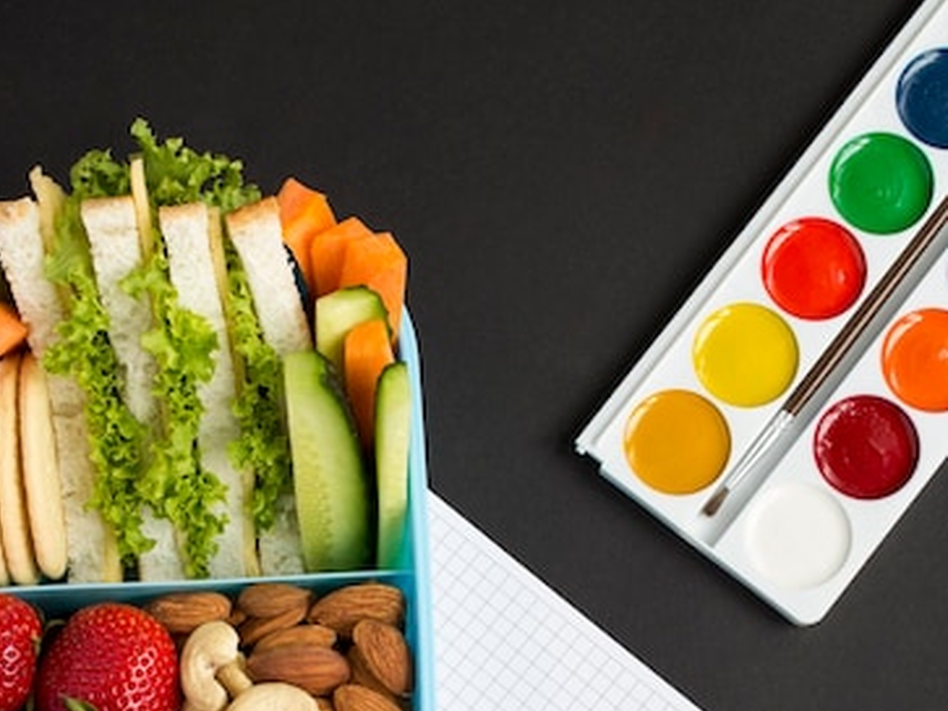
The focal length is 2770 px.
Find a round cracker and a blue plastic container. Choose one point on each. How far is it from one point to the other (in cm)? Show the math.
Round cracker: at (43, 469), depth: about 66.3 cm
Blue plastic container: at (134, 594), depth: about 67.6 cm
Difference across the image: about 3.6 cm
Depth difference = 67.6 - 66.3 = 1.3 cm
Total distance = sqrt(difference across the image^2 + depth difference^2) = sqrt(3.6^2 + 1.3^2) = 3.8 cm
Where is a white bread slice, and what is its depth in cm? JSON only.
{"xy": [66, 393], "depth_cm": 67.6}
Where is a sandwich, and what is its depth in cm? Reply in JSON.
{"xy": [160, 362], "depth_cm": 66.2}
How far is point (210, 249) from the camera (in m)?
0.67
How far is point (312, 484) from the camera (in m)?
0.66
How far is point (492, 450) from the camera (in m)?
0.75
